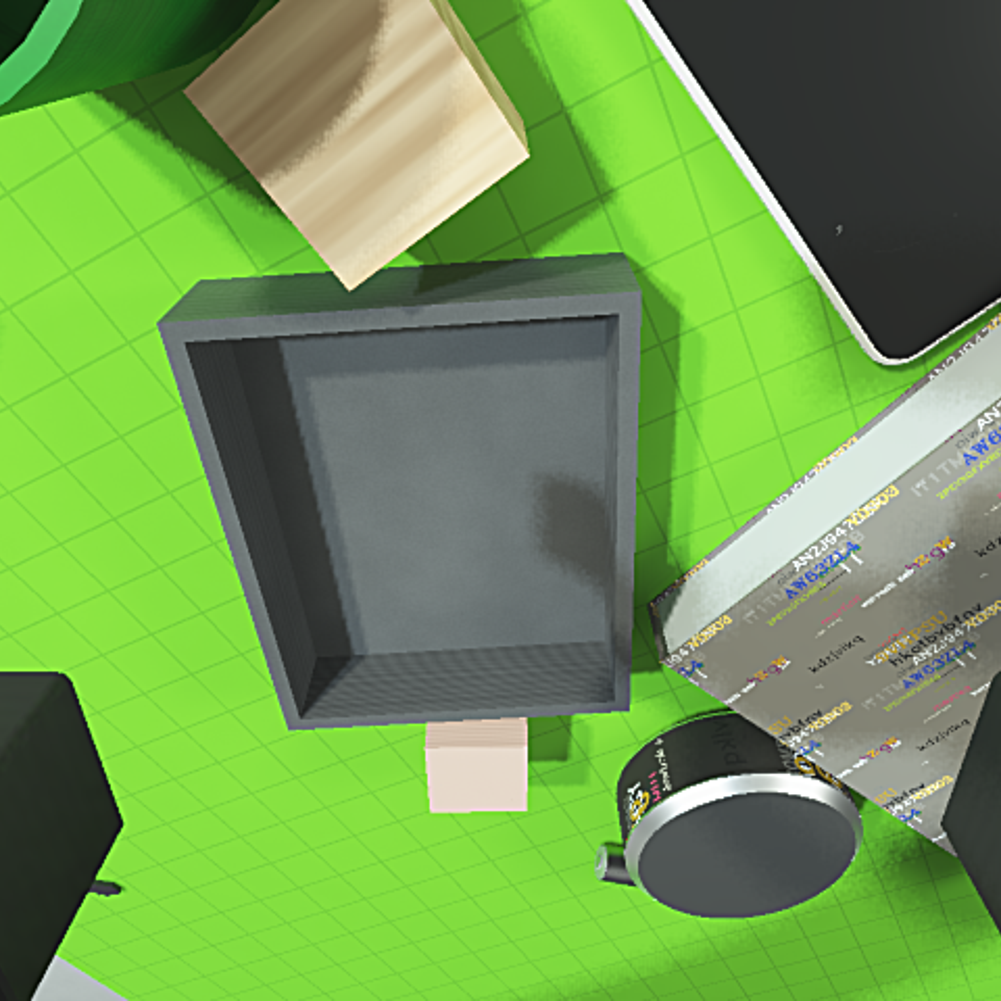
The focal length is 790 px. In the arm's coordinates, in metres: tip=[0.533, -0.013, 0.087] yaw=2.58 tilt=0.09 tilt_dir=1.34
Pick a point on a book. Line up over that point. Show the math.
Book: pixel (964, 551)
Where the gripper would land: (511, 337)
Offset right in the image ≈ 0.123 m
Offset up in the image ≈ -0.055 m
Image right, in the arm's axes = (cos(yaw), sin(yaw)) = (cos(2.58), sin(2.58)) = (-0.846, 0.533)
Image up, in the arm's axes = (-sin(yaw), cos(yaw)) = (-0.533, -0.846)
Move = offset right · image right + offset up · image up = 0.123 · (-0.846, 0.533) + (-0.055) · (-0.533, -0.846) = (-0.075, 0.112) m
Goal = tip + move = (0.533, -0.013) + (-0.075, 0.112) = (0.458, 0.099) m
Distance to move = √((-0.075)² + 0.112²) = 0.135 m
Lined up before the move (within 0.02 m)? 0.135 ≥ 0.02, so no
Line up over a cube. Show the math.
Cube: pixel (361, 121)
Where the gripper would land: (511, 337)
Offset right in the image ≈ -0.026 m
Offset up in the image ≈ 0.057 m
Image right, in the arm's axes = (cos(yaw), sin(yaw)) = (cos(2.58), sin(2.58)) = (-0.846, 0.533)
Image up, in the arm's axes = (-sin(yaw), cos(yaw)) = (-0.533, -0.846)
Move = offset right · image right + offset up · image up = -0.026 · (-0.846, 0.533) + 0.057 · (-0.533, -0.846) = (-0.008, -0.062) m
Goal = tip + move = (0.533, -0.013) + (-0.008, -0.062) = (0.525, -0.075) m
Distance to move = √((-0.008)² + (-0.062)²) = 0.063 m
Lined up before the move (within 0.02 m)? 0.063 ≥ 0.02, so no
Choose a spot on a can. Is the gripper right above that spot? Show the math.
Can: pixel (733, 820)
Where the gripper would land: (511, 337)
Offset right in the image ≈ 0.072 m
Offset up in the image ≈ -0.161 m
Image right, in the arm's axes = (cos(yaw), sin(yaw)) = (cos(2.58), sin(2.58)) = (-0.846, 0.533)
Image up, in the arm's axes = (-sin(yaw), cos(yaw)) = (-0.533, -0.846)
Move = offset right · image right + offset up · image up = 0.072 · (-0.846, 0.533) + (-0.161) · (-0.533, -0.846) = (0.025, 0.175) m
Goal = tip + move = (0.533, -0.013) + (0.025, 0.175) = (0.558, 0.162) m
Distance to move = √(0.025² + 0.175²) = 0.177 m
Lined up (within 0.02 m)? 0.177 ≥ 0.02, so no
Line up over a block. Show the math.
Block: pixel (478, 766)
Where the gripper would land: (511, 337)
Offset right in the image ≈ -0.013 m
Offset up in the image ≈ -0.133 m
Image right, in the arm's axes = (cos(yaw), sin(yaw)) = (cos(2.58), sin(2.58)) = (-0.846, 0.533)
Image up, in the arm's axes = (-sin(yaw), cos(yaw)) = (-0.533, -0.846)
Move = offset right · image right + offset up · image up = -0.013 · (-0.846, 0.533) + (-0.133) · (-0.533, -0.846) = (0.082, 0.106) m
Goal = tip + move = (0.533, -0.013) + (0.082, 0.106) = (0.615, 0.093) m
Distance to move = √(0.082² + 0.106²) = 0.134 m
Lined up before the move (within 0.02 m)? 0.134 ≥ 0.02, so no
